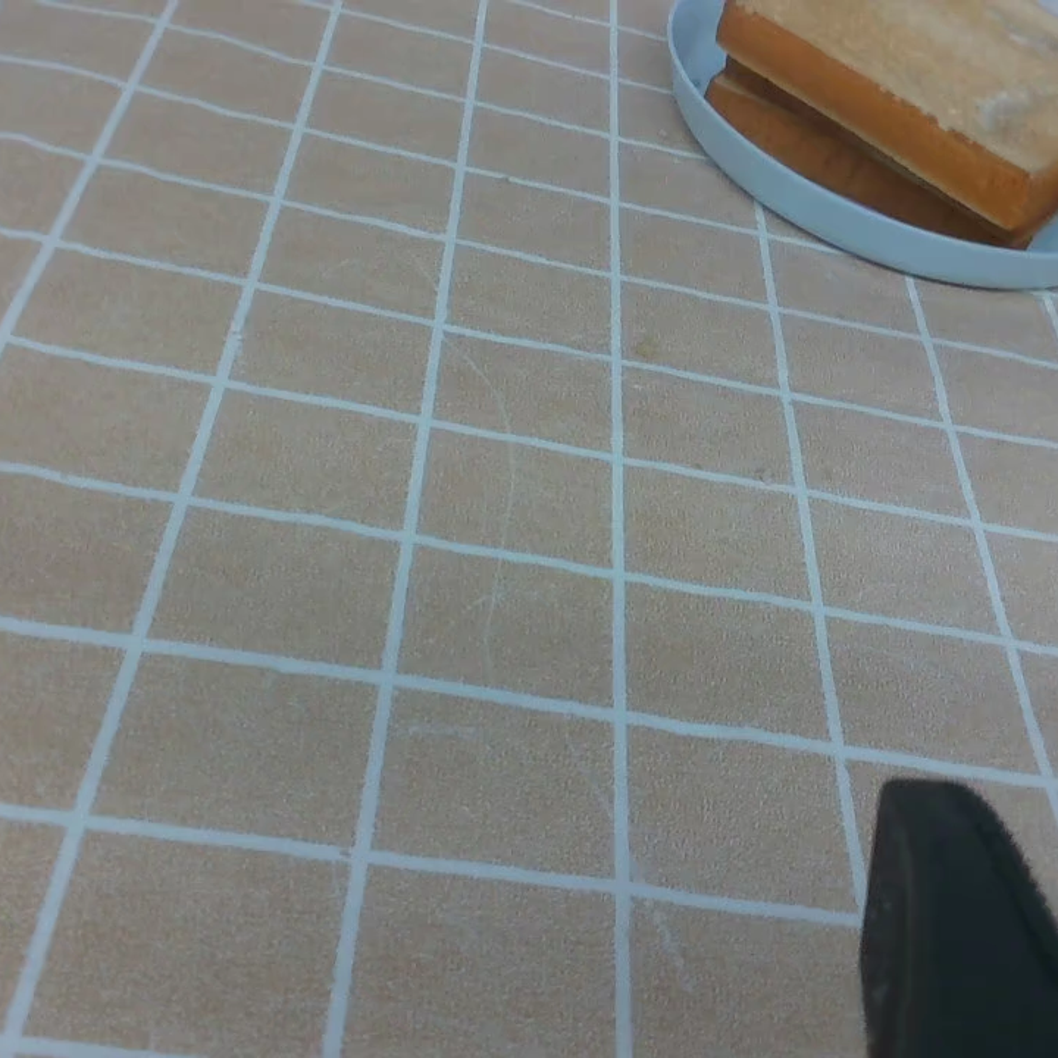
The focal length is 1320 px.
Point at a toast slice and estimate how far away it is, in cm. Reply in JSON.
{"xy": [794, 134], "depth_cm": 43.8}
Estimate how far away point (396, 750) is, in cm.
25.9
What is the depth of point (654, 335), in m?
0.387
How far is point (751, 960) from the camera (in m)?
0.245
